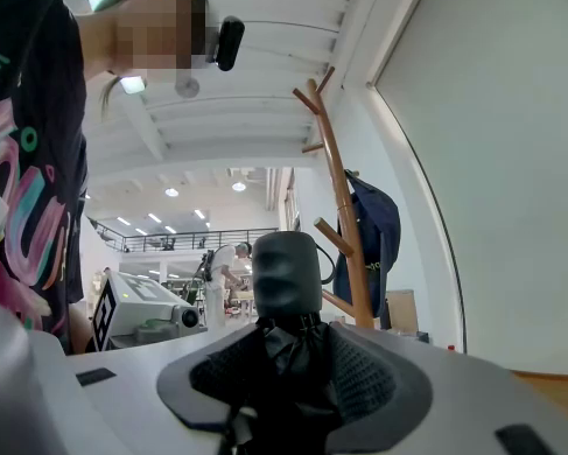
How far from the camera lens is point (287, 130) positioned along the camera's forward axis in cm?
209.9

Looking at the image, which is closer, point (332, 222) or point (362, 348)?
point (362, 348)

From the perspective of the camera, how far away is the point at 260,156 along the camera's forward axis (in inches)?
84.85

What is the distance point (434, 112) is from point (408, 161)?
335 millimetres

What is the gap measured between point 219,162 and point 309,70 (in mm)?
1475

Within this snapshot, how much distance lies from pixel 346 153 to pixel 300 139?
1054 mm

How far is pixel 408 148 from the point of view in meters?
0.95

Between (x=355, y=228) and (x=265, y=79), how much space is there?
1.90 m

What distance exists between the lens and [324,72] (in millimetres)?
1423

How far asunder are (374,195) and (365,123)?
1.10 m

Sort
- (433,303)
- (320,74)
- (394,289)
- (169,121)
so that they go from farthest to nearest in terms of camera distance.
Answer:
1. (169,121)
2. (320,74)
3. (394,289)
4. (433,303)

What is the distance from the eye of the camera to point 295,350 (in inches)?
3.54

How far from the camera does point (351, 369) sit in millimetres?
70

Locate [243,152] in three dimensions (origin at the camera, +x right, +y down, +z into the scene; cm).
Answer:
(-52.5, -96.3, 215.7)

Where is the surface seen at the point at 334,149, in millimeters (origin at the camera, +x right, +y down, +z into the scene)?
(114, -180, 381)

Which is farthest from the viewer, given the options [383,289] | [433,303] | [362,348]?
[433,303]

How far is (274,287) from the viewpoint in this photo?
100mm

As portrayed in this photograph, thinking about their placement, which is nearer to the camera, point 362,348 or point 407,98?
point 362,348

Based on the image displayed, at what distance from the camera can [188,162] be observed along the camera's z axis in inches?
82.30

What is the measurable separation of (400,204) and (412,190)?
0.380 ft

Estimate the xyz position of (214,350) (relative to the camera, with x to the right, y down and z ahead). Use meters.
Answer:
(-0.031, 0.053, 0.065)

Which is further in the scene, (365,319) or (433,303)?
(433,303)

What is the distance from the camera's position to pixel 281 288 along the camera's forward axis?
0.10 meters
